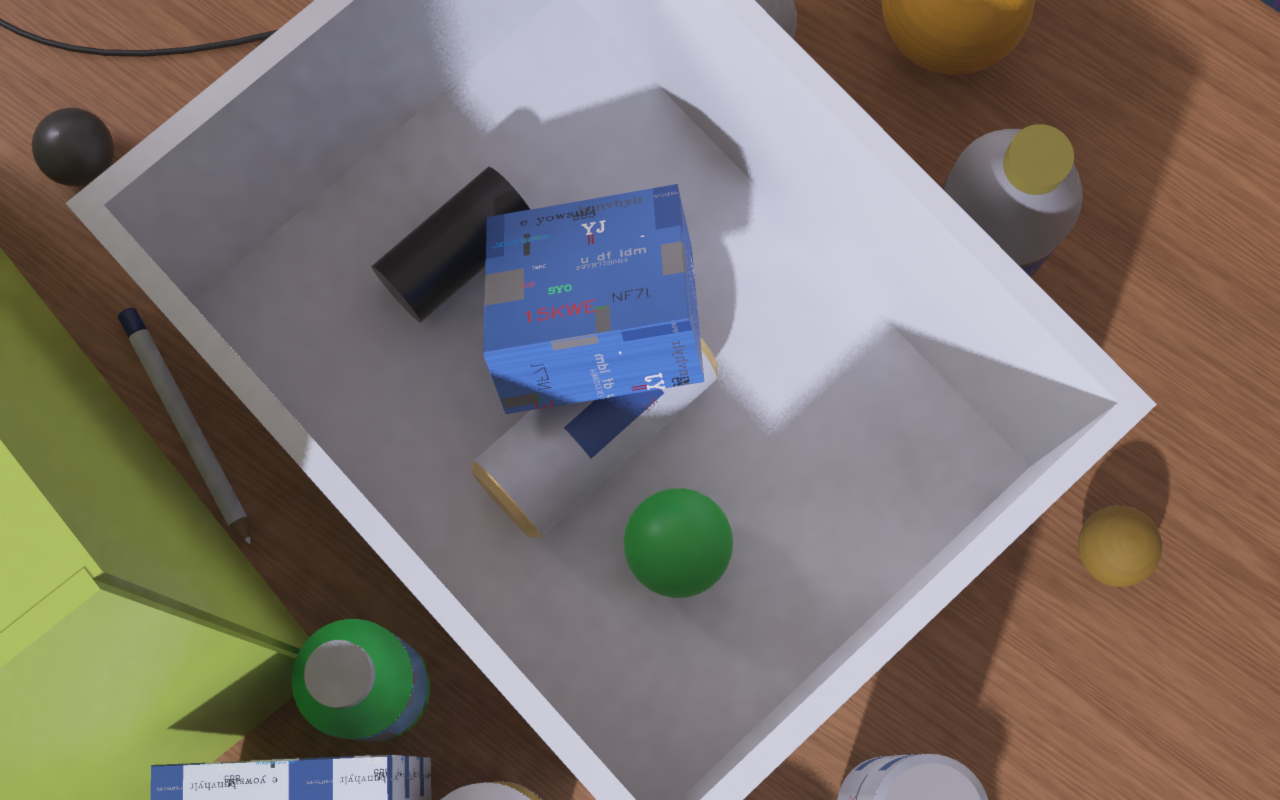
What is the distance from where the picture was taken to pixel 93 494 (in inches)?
23.75

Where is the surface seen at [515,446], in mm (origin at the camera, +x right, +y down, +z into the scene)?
(-64, 24, 883)

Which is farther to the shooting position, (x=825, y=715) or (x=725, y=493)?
(x=725, y=493)

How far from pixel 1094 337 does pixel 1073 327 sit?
18.4 cm

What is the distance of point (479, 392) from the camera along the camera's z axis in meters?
0.939

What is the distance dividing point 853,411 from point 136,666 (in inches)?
17.62

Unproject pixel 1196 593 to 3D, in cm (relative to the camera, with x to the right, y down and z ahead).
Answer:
(29.8, 10.4, 92.5)

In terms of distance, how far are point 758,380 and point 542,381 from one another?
5.64 inches

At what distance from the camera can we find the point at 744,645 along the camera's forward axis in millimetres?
913

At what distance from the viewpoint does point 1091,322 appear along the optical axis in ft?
3.136

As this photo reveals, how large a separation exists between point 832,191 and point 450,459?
0.249 metres

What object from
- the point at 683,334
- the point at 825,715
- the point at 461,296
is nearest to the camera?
the point at 825,715

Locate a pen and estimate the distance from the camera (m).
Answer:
(184, 422), 0.925 m

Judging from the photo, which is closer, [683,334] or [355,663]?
[355,663]

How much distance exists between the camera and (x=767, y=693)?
0.908 meters

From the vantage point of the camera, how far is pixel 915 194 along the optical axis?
791mm

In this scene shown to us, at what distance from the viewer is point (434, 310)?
0.930 m

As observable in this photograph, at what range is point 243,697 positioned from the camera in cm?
81.0
